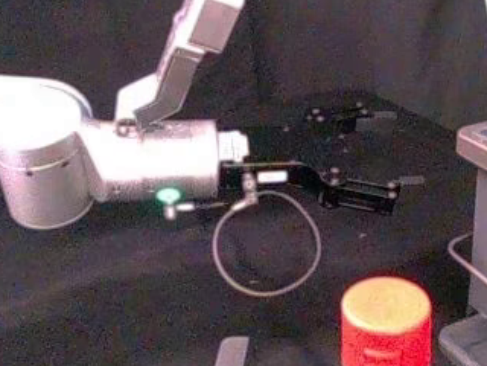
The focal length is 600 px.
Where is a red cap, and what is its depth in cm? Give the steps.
Pixel: (387, 313)
Opposite edges: (343, 333), (429, 333)
Size in pixels = 429 − 343 = 86 px
True size ≈ 2.7 cm
Distance = focal length × true size / size in pixels = 600 × 2.7 / 86 = 18.8 cm
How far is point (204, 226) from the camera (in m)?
0.567
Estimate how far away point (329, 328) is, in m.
0.436
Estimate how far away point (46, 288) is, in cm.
48.2
